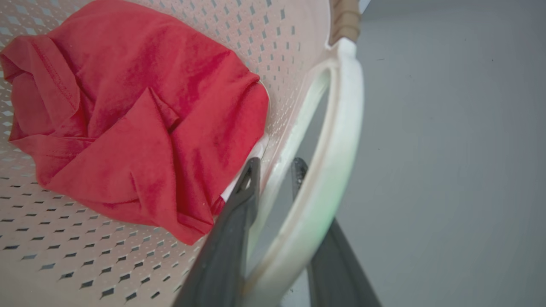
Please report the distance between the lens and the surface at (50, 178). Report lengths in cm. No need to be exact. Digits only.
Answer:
19
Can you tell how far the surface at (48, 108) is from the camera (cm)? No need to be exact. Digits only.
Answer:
21
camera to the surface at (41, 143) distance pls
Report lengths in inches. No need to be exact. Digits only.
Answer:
8
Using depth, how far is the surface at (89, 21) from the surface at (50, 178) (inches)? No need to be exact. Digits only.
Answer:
7
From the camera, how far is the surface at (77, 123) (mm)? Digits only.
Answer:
213
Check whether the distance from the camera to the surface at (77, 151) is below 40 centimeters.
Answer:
yes
